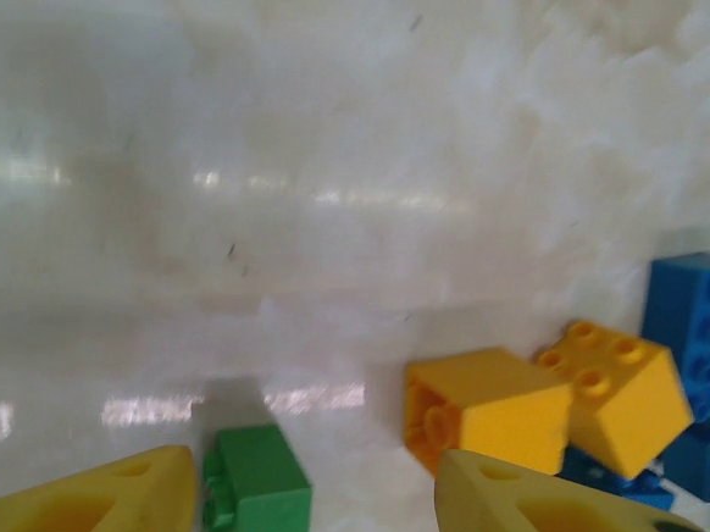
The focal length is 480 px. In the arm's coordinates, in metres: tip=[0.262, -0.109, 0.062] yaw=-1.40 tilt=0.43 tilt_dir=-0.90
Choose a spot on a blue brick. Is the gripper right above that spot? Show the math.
Blue brick: at (676, 322)
Spot straight below the gripper: (250, 374)
Gap right in the picture ≈ 0.160 m
Gap up in the picture ≈ 0.003 m
Picture right, in the arm's axes = (cos(yaw), sin(yaw)) = (cos(-1.40), sin(-1.40)) = (0.170, -0.985)
Picture up, in the arm's axes = (-sin(yaw), cos(yaw)) = (0.985, 0.170)
Move = gap right × picture right + gap up × picture up = 0.160 × (0.170, -0.985) + 0.003 × (0.985, 0.170) = (0.030, -0.157) m
Goal = tip + move = (0.262, -0.109) + (0.030, -0.157) = (0.292, -0.266) m
Length of the move = √(0.030² + (-0.157)²) = 0.160 m
Lined up (within 0.02 m)? 0.160 ≥ 0.02, so no
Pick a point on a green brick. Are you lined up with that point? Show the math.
Green brick: at (259, 488)
Spot straight below the gripper: (250, 374)
Gap right in the picture ≈ -0.006 m
Gap up in the picture ≈ -0.017 m
Picture right, in the arm's axes = (cos(yaw), sin(yaw)) = (cos(-1.40), sin(-1.40)) = (0.170, -0.985)
Picture up, in the arm's axes = (-sin(yaw), cos(yaw)) = (0.985, 0.170)
Move = gap right × picture right + gap up × picture up = -0.006 × (0.170, -0.985) + (-0.017) × (0.985, 0.170) = (-0.018, 0.003) m
Goal = tip + move = (0.262, -0.109) + (-0.018, 0.003) = (0.244, -0.106) m
Length of the move = √((-0.018)² + 0.003²) = 0.018 m
Lined up (within 0.02 m)? 0.018 < 0.02, so yes
